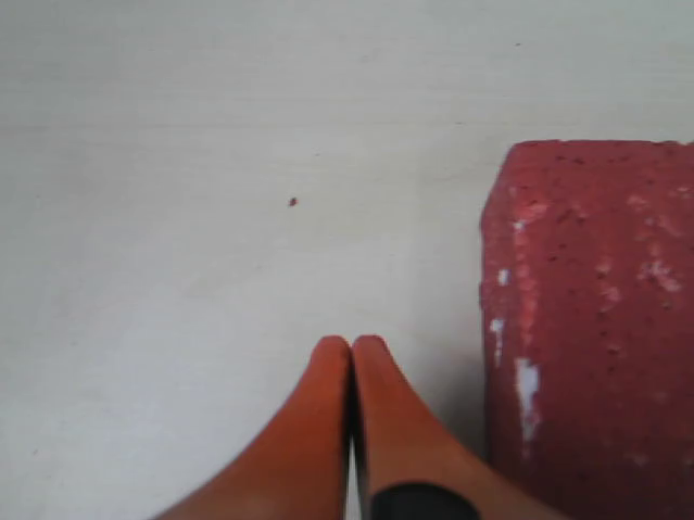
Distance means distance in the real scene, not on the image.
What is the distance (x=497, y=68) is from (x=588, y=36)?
0.039 m

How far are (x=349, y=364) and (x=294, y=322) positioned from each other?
8.0 cm

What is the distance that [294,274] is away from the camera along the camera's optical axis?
18.5 cm

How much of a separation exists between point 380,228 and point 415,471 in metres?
0.125

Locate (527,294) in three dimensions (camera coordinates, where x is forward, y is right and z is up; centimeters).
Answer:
(12.8, 4.3, -0.8)

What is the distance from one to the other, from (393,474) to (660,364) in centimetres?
8.1

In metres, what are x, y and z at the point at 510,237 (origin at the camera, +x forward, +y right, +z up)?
(0.138, 0.042, 0.006)

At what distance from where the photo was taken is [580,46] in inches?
8.19

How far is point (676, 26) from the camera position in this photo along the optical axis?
0.209 metres

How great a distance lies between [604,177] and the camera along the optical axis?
0.135 m

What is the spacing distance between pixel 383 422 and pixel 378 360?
0.021 m

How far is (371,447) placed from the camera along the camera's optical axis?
0.075 metres

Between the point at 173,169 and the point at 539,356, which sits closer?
the point at 539,356

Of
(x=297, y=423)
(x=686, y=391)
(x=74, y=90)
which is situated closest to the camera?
(x=297, y=423)

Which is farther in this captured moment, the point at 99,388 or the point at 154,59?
the point at 154,59

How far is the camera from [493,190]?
16.5 centimetres

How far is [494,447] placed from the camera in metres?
0.146

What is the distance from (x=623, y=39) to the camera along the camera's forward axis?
0.208 meters

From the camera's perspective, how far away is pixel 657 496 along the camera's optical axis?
112 millimetres

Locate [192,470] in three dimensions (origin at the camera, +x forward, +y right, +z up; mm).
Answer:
(167, -47, -64)

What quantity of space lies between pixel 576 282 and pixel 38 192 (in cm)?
18.7

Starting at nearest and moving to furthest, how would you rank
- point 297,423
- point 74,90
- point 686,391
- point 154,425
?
1. point 297,423
2. point 686,391
3. point 154,425
4. point 74,90
